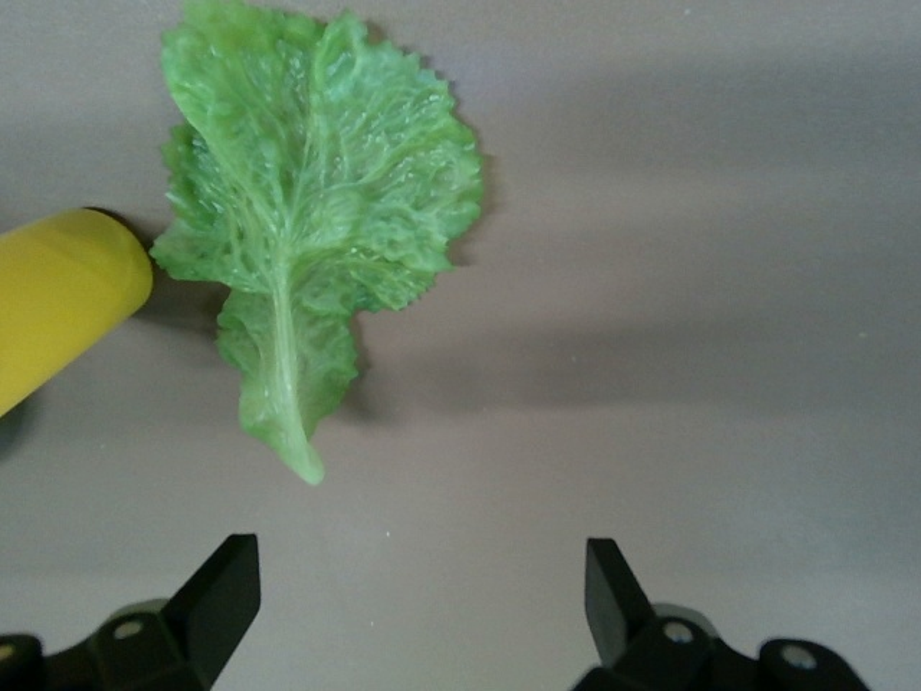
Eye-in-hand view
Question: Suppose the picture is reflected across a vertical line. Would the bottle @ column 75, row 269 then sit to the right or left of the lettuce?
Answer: right

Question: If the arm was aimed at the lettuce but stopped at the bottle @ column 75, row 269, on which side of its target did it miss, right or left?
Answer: left

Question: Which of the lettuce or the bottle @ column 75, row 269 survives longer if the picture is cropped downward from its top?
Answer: the bottle

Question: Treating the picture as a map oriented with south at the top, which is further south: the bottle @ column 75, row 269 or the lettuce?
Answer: the lettuce

